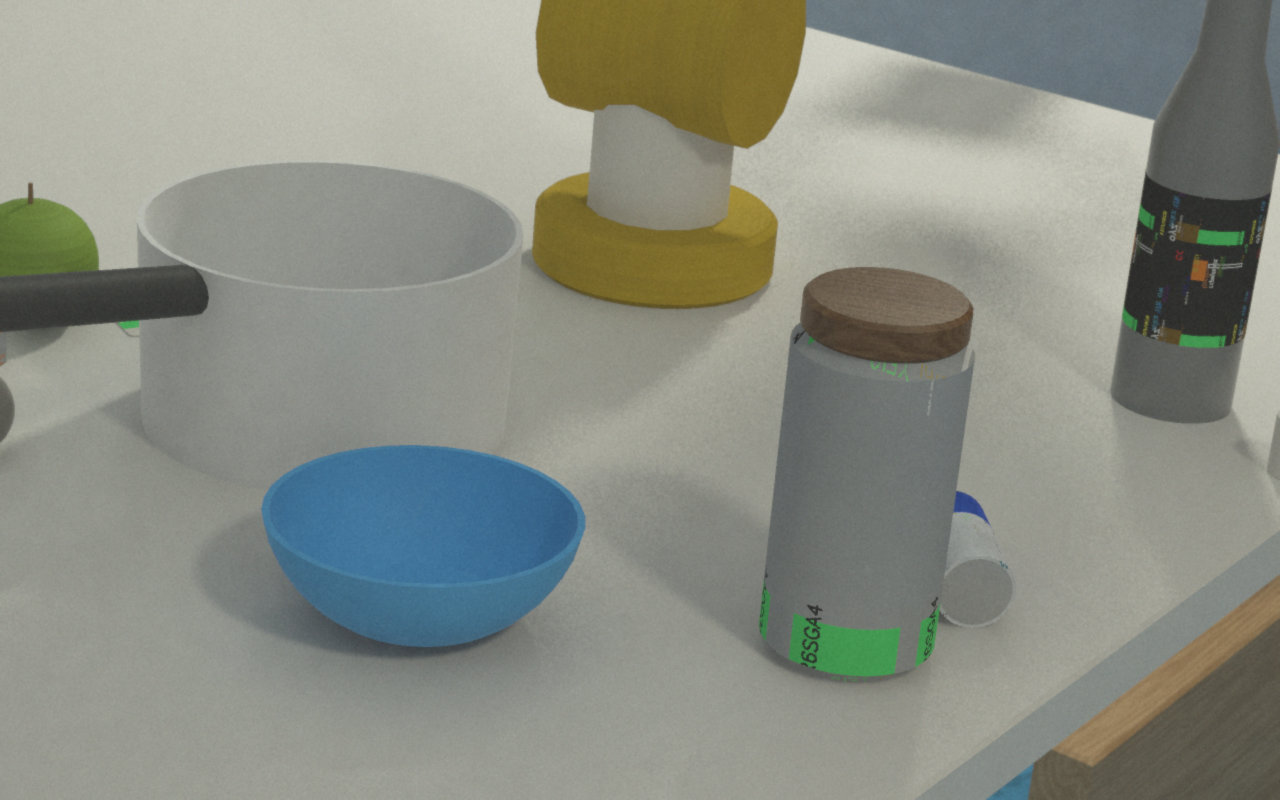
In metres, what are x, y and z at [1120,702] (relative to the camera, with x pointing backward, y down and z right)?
(-2.354, 0.268, 0.425)

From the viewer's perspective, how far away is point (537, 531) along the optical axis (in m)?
1.069

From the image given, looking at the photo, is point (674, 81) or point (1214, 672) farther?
point (1214, 672)

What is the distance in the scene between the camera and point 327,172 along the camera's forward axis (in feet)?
4.117

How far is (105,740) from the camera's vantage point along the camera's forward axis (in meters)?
0.945

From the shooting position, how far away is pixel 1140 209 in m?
1.281

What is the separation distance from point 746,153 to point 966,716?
67.8 cm

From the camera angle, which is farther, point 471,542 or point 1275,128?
point 1275,128

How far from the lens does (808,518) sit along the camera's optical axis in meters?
1.003

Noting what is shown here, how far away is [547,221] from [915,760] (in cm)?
49.5

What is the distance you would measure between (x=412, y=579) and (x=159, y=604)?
101 millimetres

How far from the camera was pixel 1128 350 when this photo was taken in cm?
129.6

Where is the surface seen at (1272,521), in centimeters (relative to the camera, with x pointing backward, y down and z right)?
(-119.5, 5.5, 28.4)

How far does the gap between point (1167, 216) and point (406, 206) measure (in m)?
0.360

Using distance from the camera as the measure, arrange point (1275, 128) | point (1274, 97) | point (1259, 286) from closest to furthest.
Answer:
point (1275, 128), point (1259, 286), point (1274, 97)

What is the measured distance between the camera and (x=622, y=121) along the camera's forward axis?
1.369 m

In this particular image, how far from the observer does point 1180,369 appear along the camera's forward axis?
128.1 cm
